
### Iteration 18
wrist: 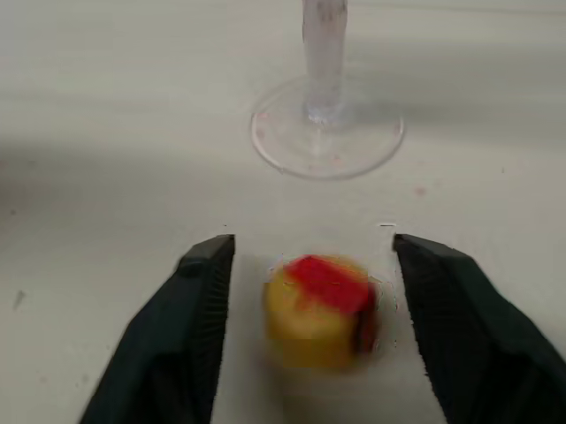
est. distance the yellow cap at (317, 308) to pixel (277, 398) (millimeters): 27
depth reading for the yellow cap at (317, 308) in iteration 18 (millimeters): 92
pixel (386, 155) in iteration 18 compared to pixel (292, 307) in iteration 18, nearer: pixel (292, 307) in iteration 18

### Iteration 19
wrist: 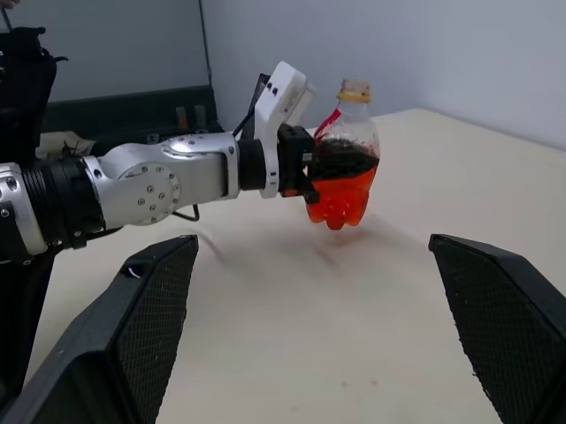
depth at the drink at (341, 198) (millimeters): 342
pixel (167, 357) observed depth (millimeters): 79
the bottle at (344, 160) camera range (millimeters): 317

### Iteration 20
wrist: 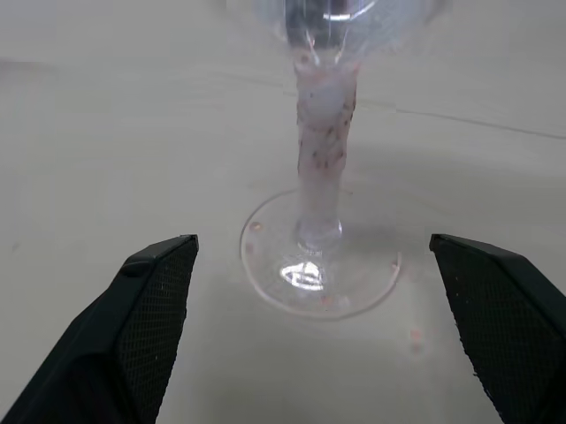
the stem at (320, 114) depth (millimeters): 100
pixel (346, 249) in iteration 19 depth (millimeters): 369
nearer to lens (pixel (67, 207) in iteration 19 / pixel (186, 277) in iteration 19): pixel (186, 277) in iteration 19
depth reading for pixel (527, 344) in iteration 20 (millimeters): 64
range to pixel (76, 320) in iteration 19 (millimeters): 61
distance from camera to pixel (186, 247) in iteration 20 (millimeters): 95
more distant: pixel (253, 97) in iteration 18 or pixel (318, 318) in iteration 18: pixel (253, 97) in iteration 18
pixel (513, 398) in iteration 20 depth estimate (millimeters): 67
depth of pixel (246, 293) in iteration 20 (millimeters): 142
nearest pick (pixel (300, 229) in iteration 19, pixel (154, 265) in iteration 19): pixel (154, 265) in iteration 19
